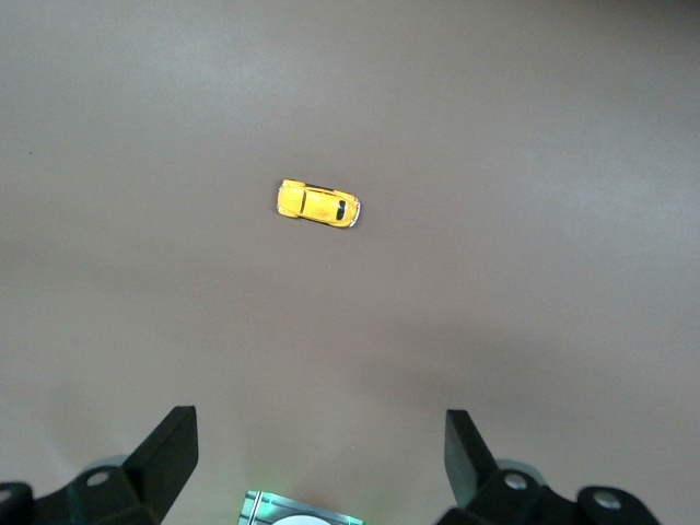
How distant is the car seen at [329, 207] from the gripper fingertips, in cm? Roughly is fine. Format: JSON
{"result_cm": 40}
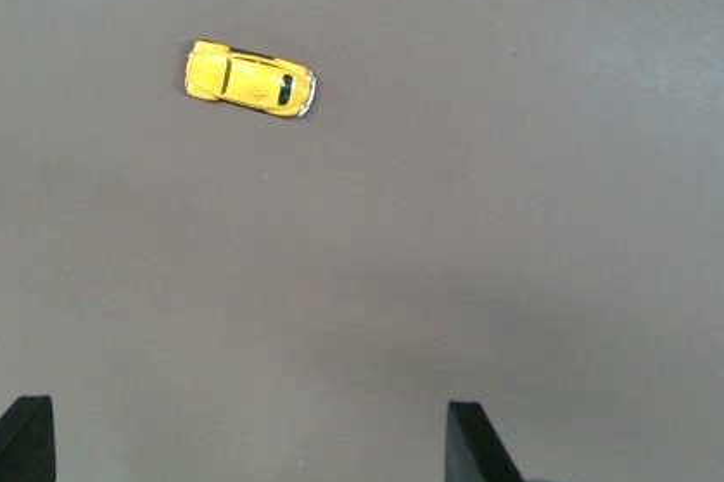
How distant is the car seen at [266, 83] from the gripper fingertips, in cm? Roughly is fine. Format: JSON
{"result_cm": 40}
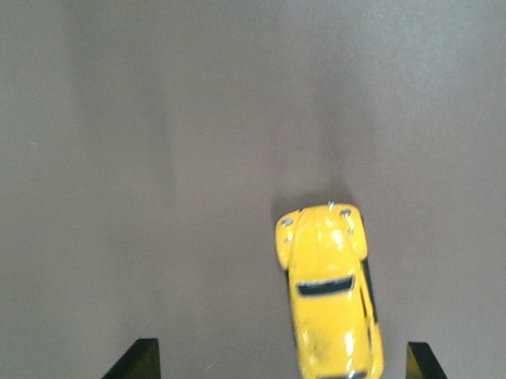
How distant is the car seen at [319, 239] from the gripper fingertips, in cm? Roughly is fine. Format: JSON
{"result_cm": 6}
